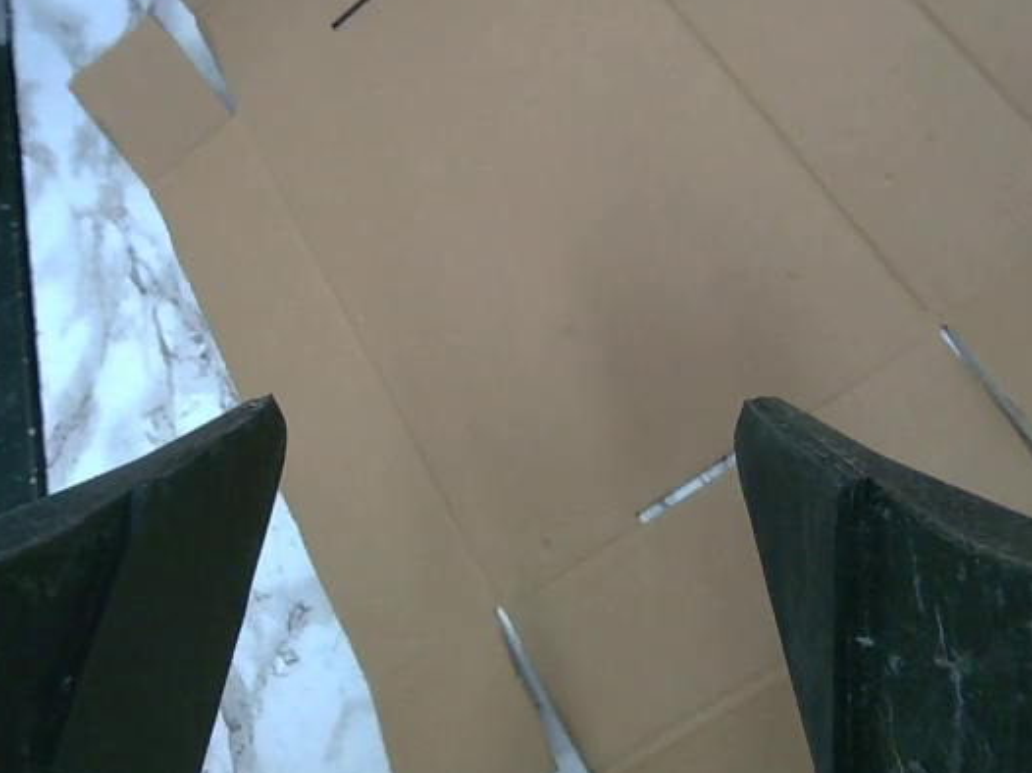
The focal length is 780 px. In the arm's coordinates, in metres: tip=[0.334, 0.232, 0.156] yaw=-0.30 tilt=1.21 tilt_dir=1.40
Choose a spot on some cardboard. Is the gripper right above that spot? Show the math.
Cardboard: at (615, 142)
Going straight down, the gripper lands at: (641, 480)
Gap right in the image ≈ -0.004 m
Gap up in the image ≈ 0.136 m
Image right, in the arm's axes = (cos(yaw), sin(yaw)) = (cos(-0.30), sin(-0.30)) = (0.955, -0.296)
Image up, in the arm's axes = (-sin(yaw), cos(yaw)) = (0.296, 0.955)
Move = gap right × image right + gap up × image up = -0.004 × (0.955, -0.296) + 0.136 × (0.296, 0.955) = (0.036, 0.131) m
Goal = tip + move = (0.334, 0.232) + (0.036, 0.131) = (0.370, 0.363) m
Length of the move = √(0.036² + 0.131²) = 0.136 m
Lined up (within 0.02 m)? 0.136 ≥ 0.02, so no
